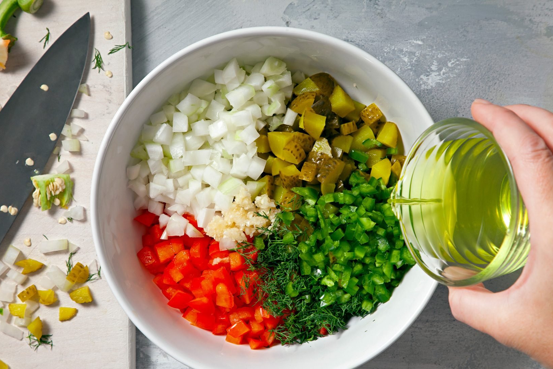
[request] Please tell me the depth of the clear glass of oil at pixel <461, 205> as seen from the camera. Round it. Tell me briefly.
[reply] It's 29 centimetres away.
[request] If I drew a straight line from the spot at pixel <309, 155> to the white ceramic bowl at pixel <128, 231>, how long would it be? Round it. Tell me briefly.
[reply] 13 centimetres
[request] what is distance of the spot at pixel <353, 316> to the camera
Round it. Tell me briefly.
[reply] I'd say 35 centimetres.
